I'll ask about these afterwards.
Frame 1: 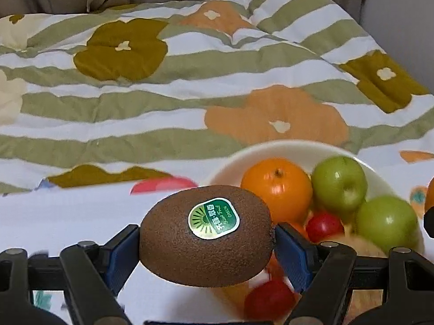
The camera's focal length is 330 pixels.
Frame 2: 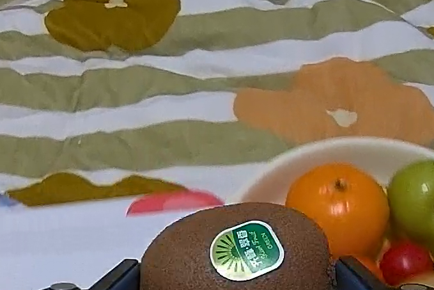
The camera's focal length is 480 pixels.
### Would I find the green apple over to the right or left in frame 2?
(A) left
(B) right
(B) right

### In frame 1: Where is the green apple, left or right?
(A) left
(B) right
(B) right

